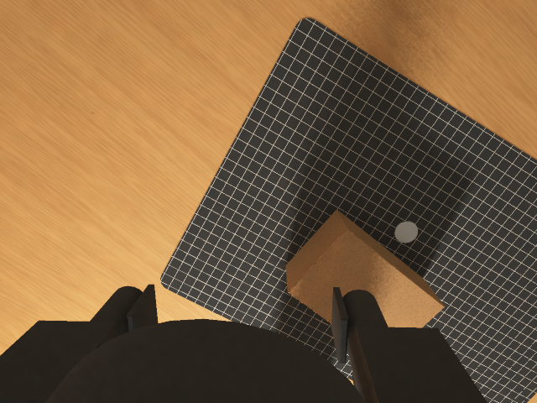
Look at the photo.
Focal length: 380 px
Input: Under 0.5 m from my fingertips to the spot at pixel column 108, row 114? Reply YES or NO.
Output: YES.
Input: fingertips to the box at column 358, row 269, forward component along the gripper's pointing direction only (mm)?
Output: 154
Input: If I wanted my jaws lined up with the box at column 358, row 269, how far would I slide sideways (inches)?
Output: 2.9 right
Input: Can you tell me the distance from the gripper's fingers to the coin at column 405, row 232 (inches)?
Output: 9.5
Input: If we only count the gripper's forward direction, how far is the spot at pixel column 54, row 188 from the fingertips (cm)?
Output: 19.5
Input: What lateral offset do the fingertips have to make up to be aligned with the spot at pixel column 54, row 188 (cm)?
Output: 18.6 left
